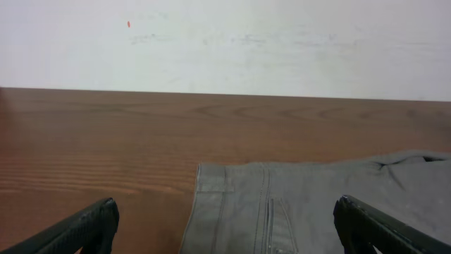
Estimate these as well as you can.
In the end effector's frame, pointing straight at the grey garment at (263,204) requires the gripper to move down.
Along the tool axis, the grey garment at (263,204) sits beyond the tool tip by 6.2 in.
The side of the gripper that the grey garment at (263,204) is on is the right.
